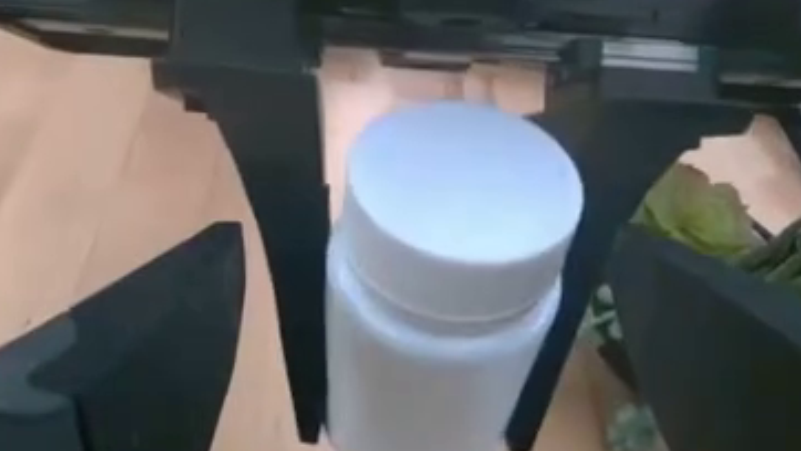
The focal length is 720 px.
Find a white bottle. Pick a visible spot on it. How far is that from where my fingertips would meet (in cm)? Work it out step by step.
Where the fingertips would meet: at (430, 280), depth ≈ 10.9 cm
White bottle: at (461, 208), depth ≈ 10.4 cm
Forward = object depth - fingertip depth = 10.4 - 10.9 = -0.5 cm
Right of the fingertips ≈ 0.4 cm
Down from the fingertips ≈ -1.1 cm
Distance = sqrt(forward^2 + right^2 + down^2) = sqrt((-0.5)^2 + 0.4^2 + (-1.1)^2) = 1.3 cm
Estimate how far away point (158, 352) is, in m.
0.07
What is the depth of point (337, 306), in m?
0.12
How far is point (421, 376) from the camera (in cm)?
11.1
